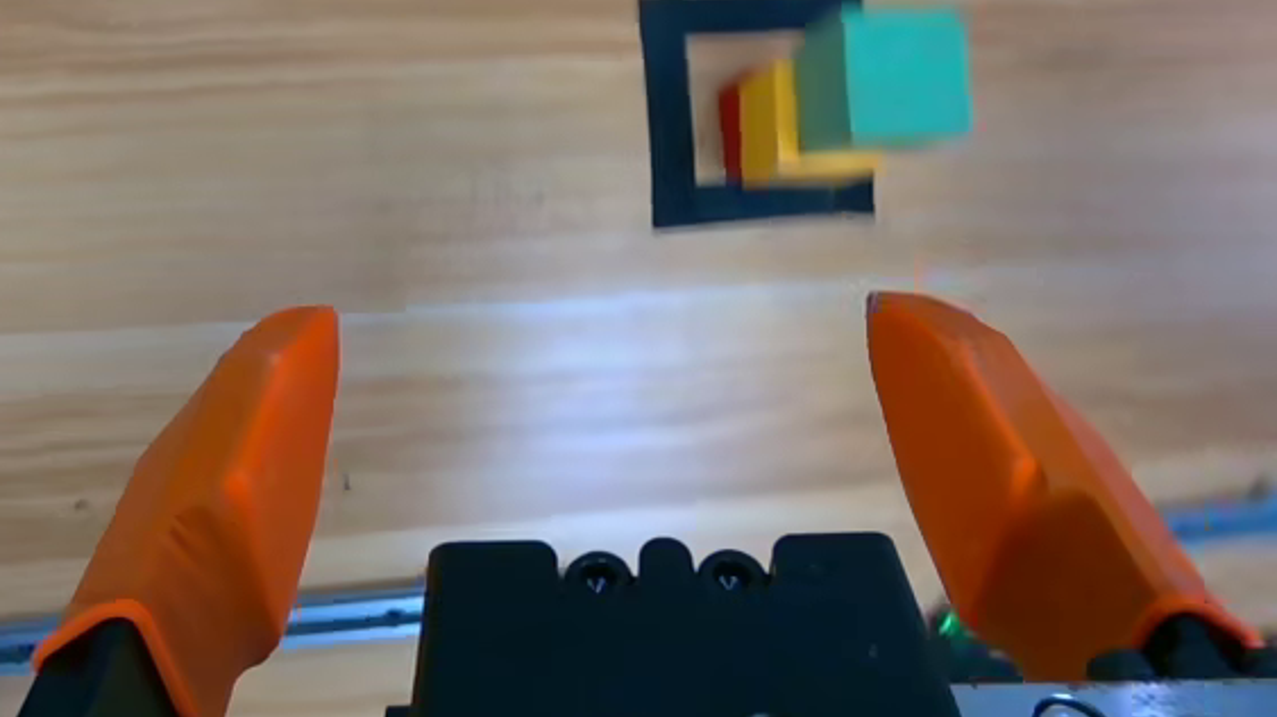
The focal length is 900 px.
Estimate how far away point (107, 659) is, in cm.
7.7
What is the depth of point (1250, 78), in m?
0.420
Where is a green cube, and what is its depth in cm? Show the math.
Position in the image: (881, 73)
Edges: (798, 82), (967, 73)
Apparent span = sqrt((967 - 798)^2 + (82 - 73)^2) = 169 px
Actual span ≈ 5.4 cm
Distance = focal length * actual span / apparent span = 900 * 5.4 / 169 = 28.8 cm
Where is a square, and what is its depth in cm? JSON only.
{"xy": [670, 17], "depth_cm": 38.6}
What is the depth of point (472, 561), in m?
0.077
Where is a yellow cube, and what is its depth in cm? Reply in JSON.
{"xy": [770, 153], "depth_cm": 33.4}
